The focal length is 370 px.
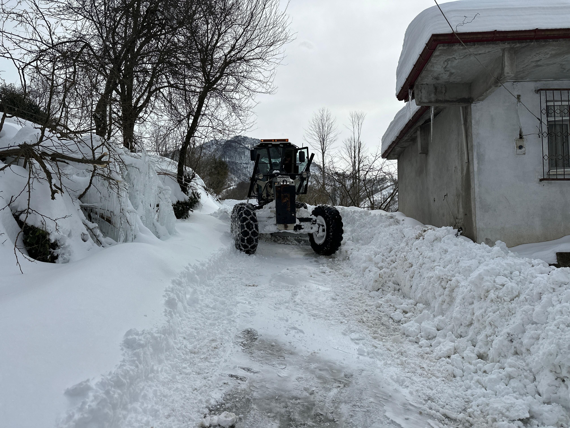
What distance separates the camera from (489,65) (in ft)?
16.2

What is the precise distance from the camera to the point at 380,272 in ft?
17.1

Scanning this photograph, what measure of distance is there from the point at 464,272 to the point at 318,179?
47.8 feet

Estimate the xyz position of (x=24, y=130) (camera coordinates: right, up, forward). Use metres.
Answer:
(-3.60, 1.15, 5.07)

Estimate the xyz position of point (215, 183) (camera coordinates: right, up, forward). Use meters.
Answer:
(-4.13, 1.80, 21.77)

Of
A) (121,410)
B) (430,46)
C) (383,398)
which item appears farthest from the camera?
(430,46)

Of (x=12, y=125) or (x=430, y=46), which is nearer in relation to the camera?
(x=430, y=46)

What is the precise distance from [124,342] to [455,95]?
5.48 meters

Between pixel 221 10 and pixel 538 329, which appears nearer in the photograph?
pixel 538 329

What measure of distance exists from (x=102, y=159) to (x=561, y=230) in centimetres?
678

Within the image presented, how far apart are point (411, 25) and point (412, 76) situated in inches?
32.8

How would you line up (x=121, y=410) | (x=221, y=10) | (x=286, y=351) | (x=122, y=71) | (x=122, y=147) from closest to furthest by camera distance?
1. (x=121, y=410)
2. (x=286, y=351)
3. (x=122, y=147)
4. (x=122, y=71)
5. (x=221, y=10)

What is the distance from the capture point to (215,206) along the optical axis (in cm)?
1791

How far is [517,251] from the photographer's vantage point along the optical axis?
5199 mm

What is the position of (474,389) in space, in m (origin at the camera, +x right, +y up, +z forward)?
(1.36, -1.25, 2.63)

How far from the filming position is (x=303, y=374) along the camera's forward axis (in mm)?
2867

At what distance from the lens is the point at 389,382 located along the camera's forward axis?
2789 millimetres

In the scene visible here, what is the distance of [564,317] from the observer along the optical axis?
2.64 m

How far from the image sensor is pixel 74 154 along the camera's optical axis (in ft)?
16.8

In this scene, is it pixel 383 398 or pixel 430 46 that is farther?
pixel 430 46

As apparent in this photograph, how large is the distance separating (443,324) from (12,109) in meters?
5.30

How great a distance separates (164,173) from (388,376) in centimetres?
673

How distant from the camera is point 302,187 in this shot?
9.20m
